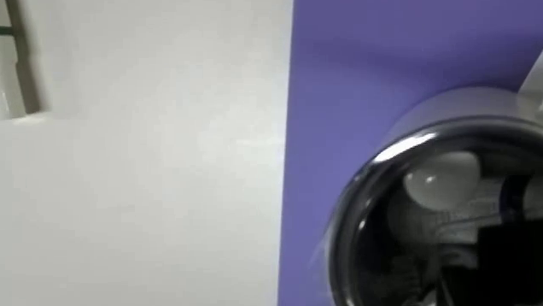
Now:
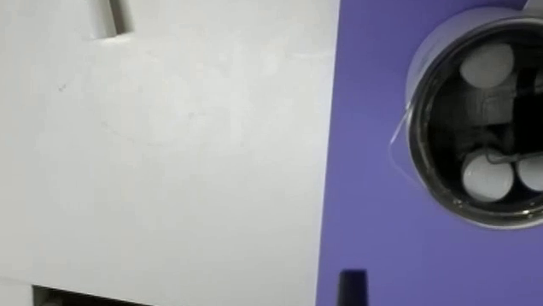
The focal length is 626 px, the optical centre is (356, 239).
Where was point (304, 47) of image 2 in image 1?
[249, 131]
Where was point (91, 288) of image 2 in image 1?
out of view
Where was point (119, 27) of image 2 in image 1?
[32, 105]
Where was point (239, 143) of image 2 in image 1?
[175, 242]
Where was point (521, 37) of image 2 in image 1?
[493, 142]
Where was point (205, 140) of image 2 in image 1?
[136, 238]
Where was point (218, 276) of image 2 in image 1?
out of view
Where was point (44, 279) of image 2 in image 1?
out of view
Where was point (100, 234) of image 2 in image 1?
out of view
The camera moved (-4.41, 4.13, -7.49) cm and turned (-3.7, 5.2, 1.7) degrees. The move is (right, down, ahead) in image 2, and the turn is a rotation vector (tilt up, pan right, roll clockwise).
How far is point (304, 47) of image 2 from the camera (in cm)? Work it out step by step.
Match in image 1: (249, 131)
Lens distortion: small
Corrected for the turn = (249, 131) rotated by (3.7, -5.2, -1.7) degrees = (184, 90)
Parallax in x = 184 - 304 = -120 px
Pixels from centre = 184 - 356 = -172 px
Depth = (focal length * move right - pixels from centre * move ahead) / parallax = (626 * (-4.41) - (-172) * (-7.49)) / (-120) = (-2760.66 - 1288.28) / (-120) = -4048.94 / (-120) = 33.7 cm
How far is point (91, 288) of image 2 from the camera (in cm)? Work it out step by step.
Match in image 1: out of view, so can't triangulate
Estimated depth ~ 40.5 cm
